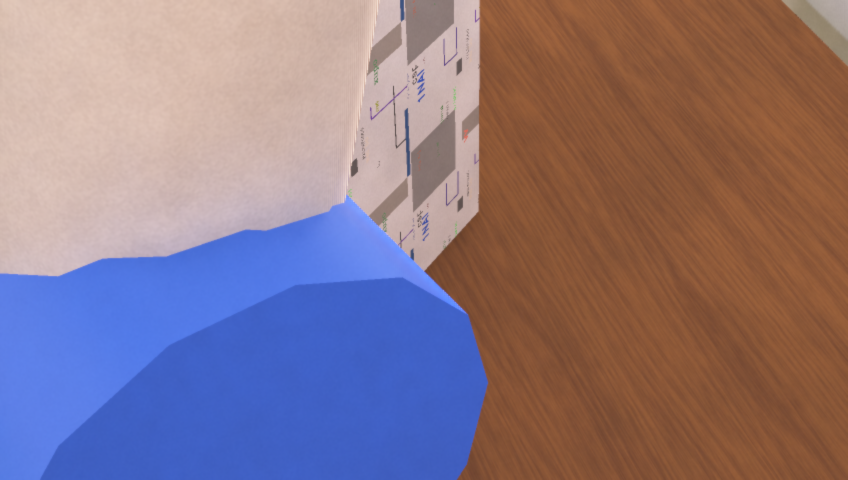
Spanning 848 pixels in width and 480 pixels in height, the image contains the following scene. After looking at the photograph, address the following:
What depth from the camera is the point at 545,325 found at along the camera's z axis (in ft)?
1.726

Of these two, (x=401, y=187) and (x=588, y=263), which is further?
(x=588, y=263)

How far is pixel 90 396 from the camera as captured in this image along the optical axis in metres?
0.218

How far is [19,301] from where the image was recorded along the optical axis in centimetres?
23.5

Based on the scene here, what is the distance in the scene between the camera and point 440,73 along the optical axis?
1.631ft

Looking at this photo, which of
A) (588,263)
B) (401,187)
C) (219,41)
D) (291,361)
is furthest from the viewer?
(588,263)

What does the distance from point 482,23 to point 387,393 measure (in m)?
0.439

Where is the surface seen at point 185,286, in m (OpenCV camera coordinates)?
(-0.039, 0.008, 0.227)

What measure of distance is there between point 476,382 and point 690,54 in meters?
0.411

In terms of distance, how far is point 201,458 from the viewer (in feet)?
0.781

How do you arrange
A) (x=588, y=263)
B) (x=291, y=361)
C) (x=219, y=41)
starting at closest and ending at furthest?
(x=219, y=41) < (x=291, y=361) < (x=588, y=263)

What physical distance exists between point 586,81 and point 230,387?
0.432 m

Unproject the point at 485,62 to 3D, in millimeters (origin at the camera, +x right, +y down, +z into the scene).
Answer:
(29, -84, 652)

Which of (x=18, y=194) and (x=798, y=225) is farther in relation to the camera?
(x=798, y=225)

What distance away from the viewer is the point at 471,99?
0.528m

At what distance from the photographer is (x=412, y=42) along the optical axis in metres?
0.470

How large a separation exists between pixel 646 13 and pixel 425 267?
210 millimetres

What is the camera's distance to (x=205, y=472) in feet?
0.790

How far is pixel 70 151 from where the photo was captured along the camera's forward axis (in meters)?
0.220

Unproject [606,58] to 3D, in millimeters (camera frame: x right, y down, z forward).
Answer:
(86, -86, 652)

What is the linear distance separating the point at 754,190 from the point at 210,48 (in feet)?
1.333

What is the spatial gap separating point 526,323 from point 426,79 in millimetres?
104
